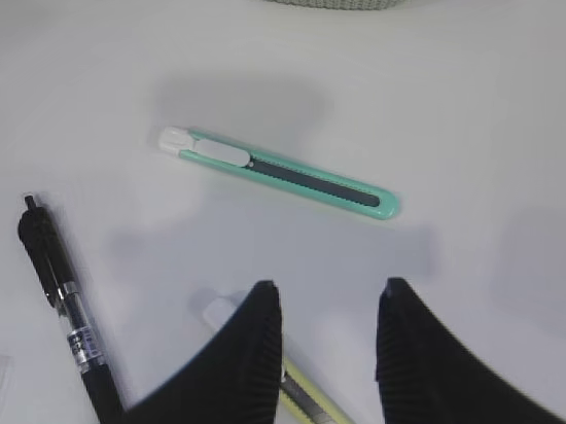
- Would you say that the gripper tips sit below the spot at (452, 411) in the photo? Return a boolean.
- False
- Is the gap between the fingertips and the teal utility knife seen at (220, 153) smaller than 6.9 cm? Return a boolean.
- False
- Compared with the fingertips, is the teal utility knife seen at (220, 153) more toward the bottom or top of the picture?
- Top
